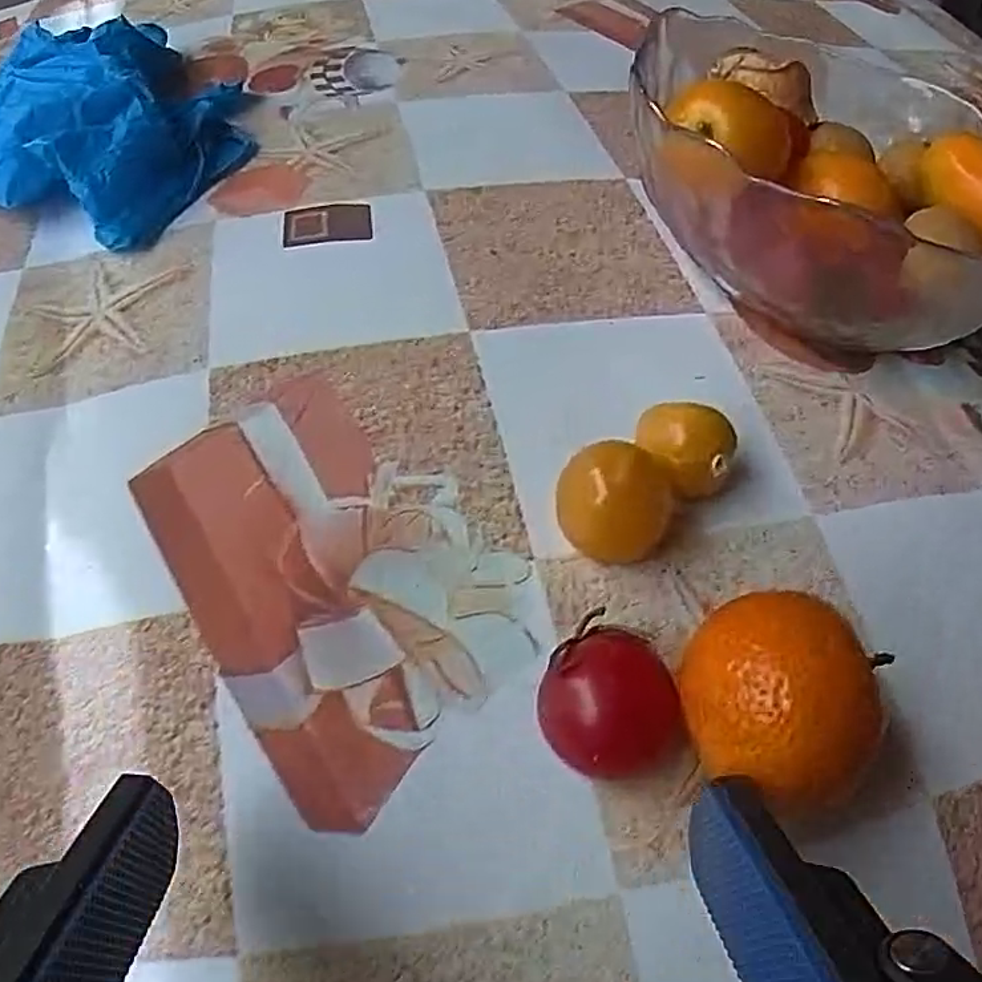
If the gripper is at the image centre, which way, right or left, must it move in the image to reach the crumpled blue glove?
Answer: Left
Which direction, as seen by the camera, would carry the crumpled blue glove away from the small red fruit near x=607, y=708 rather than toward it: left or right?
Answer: Left
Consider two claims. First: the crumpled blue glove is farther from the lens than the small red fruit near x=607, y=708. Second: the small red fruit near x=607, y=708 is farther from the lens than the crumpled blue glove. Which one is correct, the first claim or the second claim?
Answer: The first claim
